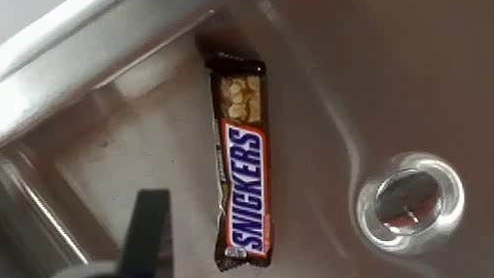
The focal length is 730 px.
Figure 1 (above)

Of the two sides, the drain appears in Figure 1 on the right.
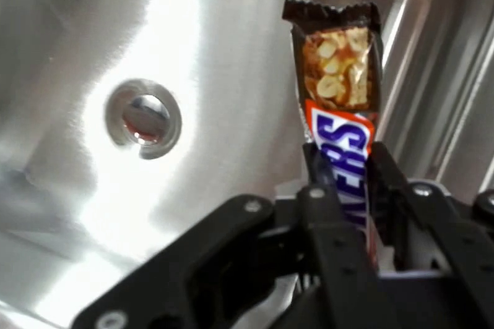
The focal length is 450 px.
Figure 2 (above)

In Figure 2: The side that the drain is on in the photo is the left.
